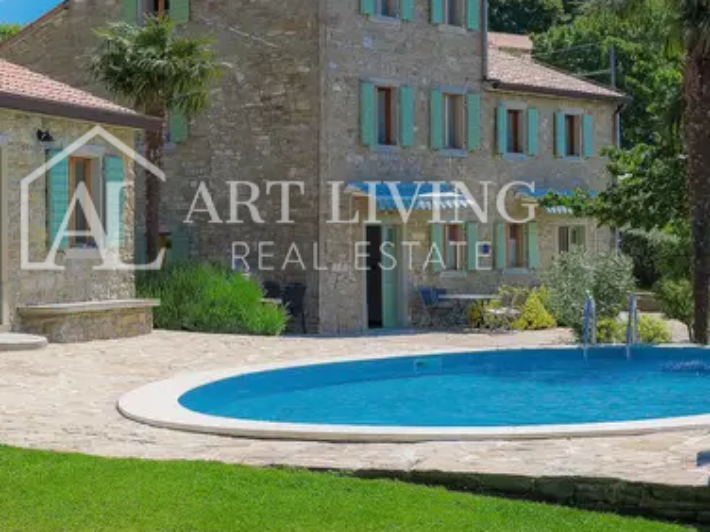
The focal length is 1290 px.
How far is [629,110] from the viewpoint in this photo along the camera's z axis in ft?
150

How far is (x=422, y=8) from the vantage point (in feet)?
89.5

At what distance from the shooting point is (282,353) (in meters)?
16.8

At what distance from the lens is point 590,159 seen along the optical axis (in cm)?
3240

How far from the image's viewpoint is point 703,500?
6983 mm

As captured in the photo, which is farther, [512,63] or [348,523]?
[512,63]

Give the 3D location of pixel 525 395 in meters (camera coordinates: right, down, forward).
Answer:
(1.89, 1.43, 14.54)

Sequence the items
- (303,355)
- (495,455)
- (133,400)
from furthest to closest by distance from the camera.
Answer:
(303,355)
(133,400)
(495,455)

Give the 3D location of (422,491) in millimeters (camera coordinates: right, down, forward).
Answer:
(371, 1261, 7346)

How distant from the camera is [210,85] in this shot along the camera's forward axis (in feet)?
84.9

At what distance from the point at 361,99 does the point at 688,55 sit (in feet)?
24.1

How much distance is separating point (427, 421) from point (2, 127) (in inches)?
311

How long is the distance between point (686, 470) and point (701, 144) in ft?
44.7

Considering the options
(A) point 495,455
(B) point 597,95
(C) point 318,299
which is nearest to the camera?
(A) point 495,455

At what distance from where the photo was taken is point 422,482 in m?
7.60

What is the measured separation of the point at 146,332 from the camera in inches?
790

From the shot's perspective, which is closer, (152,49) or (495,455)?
(495,455)

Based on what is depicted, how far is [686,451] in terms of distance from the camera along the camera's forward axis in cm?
824

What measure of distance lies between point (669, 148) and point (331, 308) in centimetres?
724

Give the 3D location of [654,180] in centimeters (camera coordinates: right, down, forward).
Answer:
(577, -167, 2525)

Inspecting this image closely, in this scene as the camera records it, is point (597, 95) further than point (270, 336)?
Yes

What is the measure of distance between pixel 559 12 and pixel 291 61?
33670 millimetres

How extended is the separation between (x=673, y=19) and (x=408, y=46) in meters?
7.71
